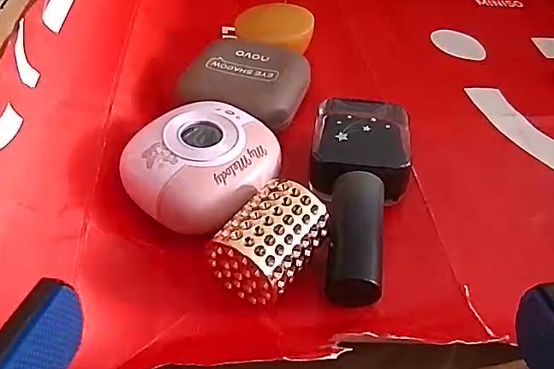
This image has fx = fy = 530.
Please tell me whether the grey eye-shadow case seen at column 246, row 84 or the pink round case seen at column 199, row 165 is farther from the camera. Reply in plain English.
Given the grey eye-shadow case seen at column 246, row 84 and the pink round case seen at column 199, row 165, the farther one from the lens is the grey eye-shadow case.
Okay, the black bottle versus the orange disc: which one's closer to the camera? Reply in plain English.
Between the black bottle and the orange disc, the one more in the foreground is the black bottle.
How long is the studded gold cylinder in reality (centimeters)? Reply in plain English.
The estimate for the length of the studded gold cylinder is 3.8 centimeters.
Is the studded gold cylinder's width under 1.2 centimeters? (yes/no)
no
